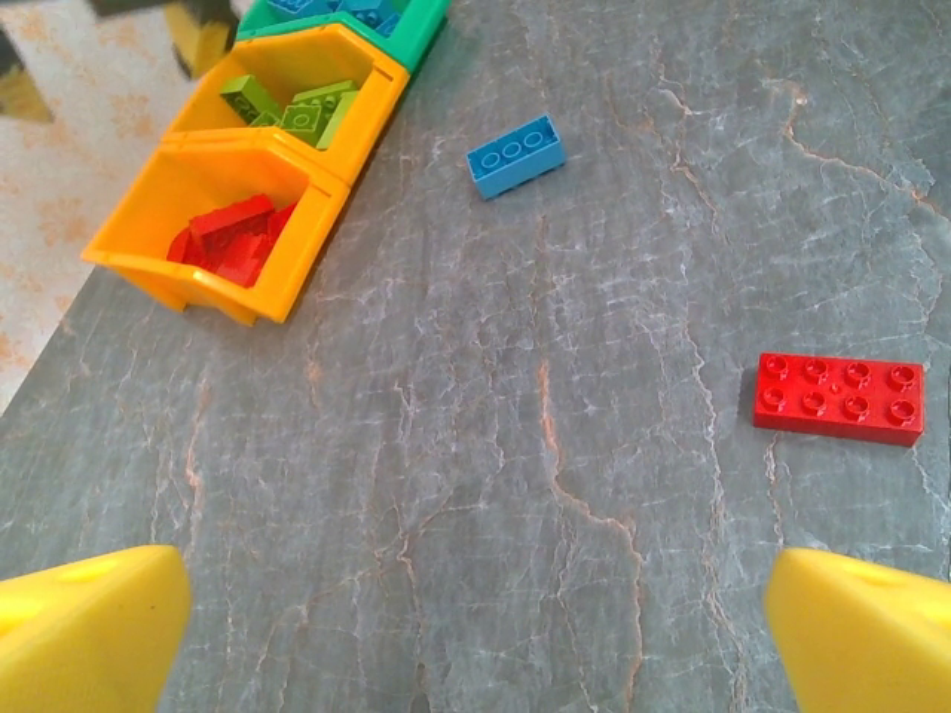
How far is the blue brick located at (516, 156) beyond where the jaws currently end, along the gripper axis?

35.3 centimetres.

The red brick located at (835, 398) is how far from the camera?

25.8 centimetres.

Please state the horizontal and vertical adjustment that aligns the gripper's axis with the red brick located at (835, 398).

Right 16.0 centimetres / down 5.7 centimetres.

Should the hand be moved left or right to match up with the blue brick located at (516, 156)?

Right.

